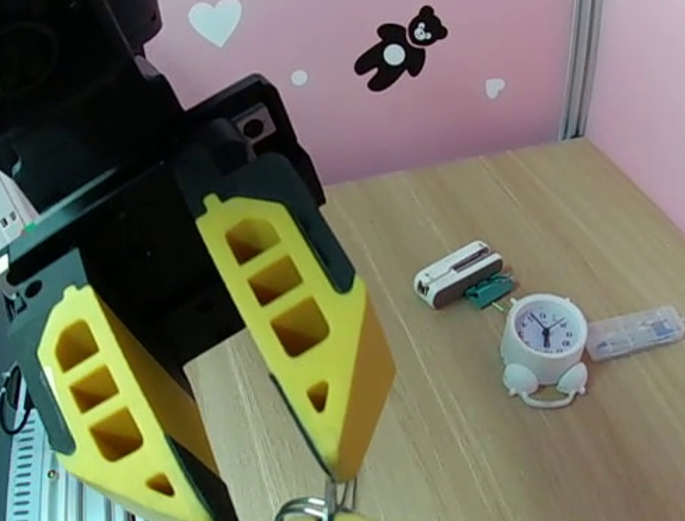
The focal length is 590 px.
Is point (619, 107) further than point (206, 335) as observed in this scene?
Yes

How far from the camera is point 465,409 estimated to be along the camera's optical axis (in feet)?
1.769

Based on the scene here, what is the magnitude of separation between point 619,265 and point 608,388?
19.5 centimetres

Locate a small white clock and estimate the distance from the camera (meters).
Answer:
(542, 339), 0.562 meters

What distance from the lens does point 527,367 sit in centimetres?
54.4

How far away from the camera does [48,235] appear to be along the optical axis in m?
0.143

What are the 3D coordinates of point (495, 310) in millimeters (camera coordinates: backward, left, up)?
(-633, -168, -55)

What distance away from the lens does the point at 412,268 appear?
2.261 feet

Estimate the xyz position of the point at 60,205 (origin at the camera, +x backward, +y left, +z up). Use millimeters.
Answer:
(-150, 78, 15)

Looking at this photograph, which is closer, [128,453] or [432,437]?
[128,453]

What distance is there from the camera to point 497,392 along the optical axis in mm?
551

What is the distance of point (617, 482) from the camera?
18.16 inches

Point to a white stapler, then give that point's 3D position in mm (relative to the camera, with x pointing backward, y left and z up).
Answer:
(461,273), at (-639, -130, -15)

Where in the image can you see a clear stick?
(636,334)

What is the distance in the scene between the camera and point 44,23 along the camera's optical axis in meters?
0.091

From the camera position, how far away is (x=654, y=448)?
481 millimetres

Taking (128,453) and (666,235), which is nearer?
(128,453)

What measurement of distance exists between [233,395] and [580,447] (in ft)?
1.111

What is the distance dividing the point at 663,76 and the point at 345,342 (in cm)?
78.9

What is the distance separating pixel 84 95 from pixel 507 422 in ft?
1.635
